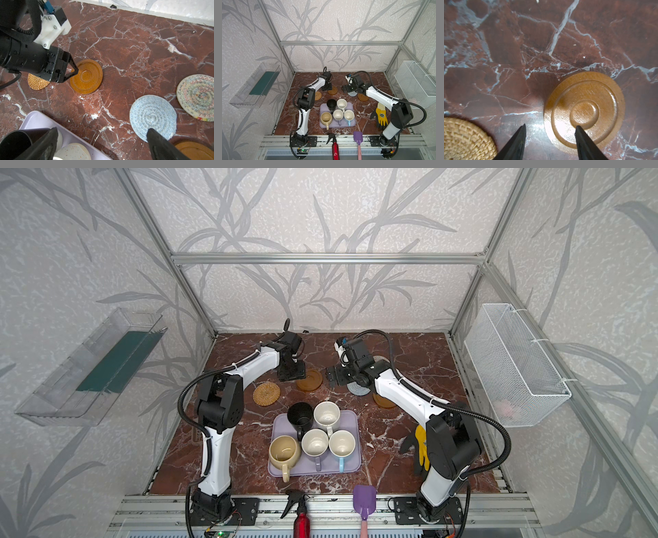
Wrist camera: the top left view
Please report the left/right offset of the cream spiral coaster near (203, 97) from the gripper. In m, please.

Right 0.247 m.

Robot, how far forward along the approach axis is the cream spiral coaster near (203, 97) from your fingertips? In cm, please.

About 11.1 cm.

